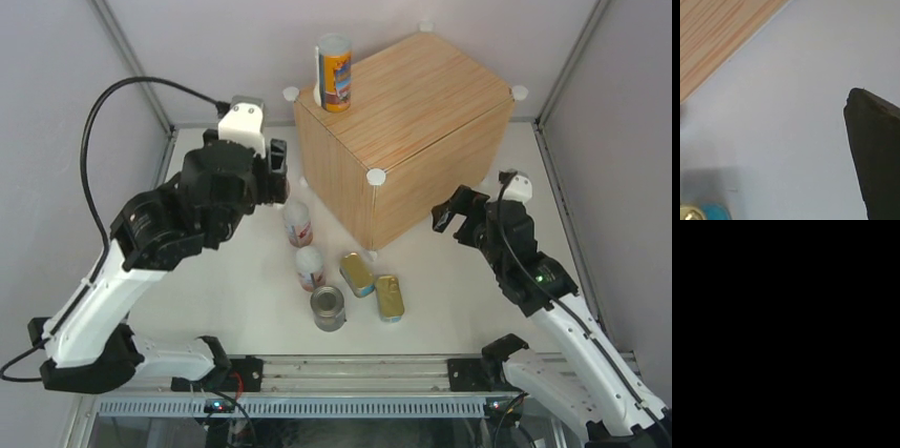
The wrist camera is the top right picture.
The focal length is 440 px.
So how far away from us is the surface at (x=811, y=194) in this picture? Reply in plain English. From where the picture was taken, the surface at (x=811, y=194) is about 367 mm away.
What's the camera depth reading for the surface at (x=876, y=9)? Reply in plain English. Looking through the camera, the surface at (x=876, y=9) is about 363 mm away.
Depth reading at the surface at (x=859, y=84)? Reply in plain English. The surface at (x=859, y=84) has a depth from the camera of 363 mm.
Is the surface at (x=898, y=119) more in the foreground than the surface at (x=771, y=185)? Yep
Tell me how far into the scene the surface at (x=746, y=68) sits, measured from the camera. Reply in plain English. The distance from the camera to the surface at (x=746, y=68) comes out to 391 mm.
